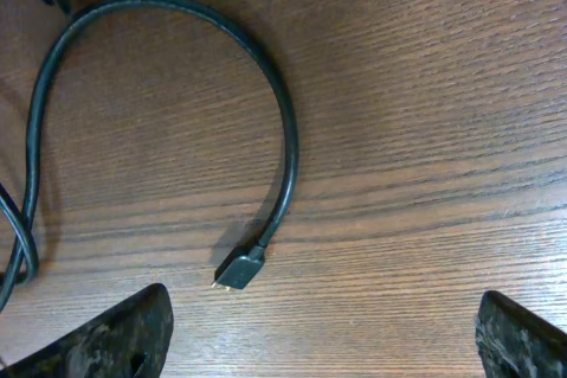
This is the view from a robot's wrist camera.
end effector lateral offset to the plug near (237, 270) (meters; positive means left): 0.04
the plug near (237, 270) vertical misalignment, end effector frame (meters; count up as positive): -0.05
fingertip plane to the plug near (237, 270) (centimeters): 7
